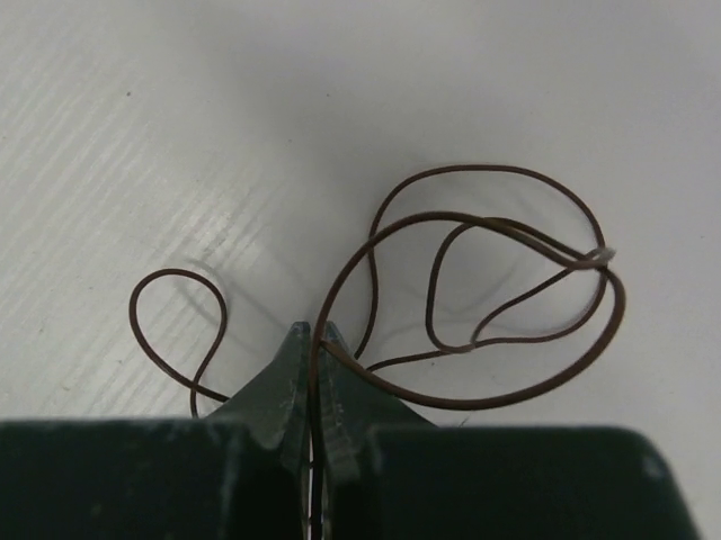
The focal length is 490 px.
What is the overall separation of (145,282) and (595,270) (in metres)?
0.144

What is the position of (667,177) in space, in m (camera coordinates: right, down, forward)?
(0.098, -0.030, 0.164)

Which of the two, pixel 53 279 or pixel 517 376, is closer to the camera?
pixel 53 279

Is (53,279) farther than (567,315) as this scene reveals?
No

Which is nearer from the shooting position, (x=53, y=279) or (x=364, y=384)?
(x=364, y=384)

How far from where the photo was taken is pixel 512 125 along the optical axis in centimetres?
15.6

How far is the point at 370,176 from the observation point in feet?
0.498

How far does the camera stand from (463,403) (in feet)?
0.538

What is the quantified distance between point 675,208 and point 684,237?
0.034ft

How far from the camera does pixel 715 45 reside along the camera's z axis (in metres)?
0.161

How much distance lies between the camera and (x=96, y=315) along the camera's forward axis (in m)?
0.146

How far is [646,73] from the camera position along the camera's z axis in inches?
6.26

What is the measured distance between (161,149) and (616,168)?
0.468 feet

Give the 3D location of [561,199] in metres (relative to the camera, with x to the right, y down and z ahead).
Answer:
(0.064, -0.022, 0.161)

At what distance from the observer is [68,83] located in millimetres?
137

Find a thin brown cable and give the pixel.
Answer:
[493,168]

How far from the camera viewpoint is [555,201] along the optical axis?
0.161m

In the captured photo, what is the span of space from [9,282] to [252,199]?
0.263 feet
